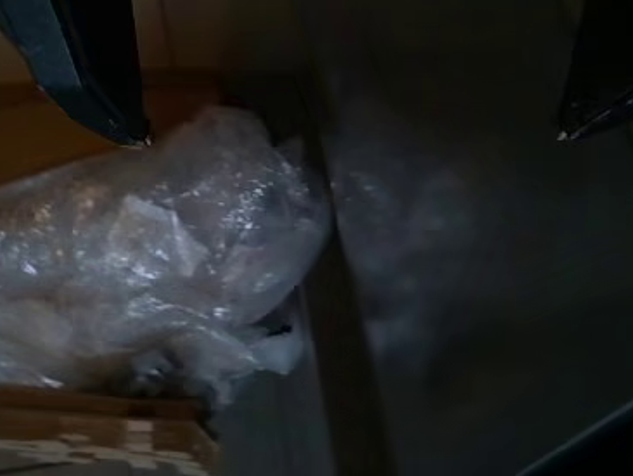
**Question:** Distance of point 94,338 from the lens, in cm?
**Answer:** It's 102 cm away.

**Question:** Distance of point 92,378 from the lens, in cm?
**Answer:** It's 105 cm away.

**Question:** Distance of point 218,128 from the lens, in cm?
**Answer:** It's 95 cm away.

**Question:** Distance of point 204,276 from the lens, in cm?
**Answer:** It's 100 cm away.

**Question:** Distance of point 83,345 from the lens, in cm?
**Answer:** It's 103 cm away.

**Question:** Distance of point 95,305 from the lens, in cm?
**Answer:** It's 100 cm away.

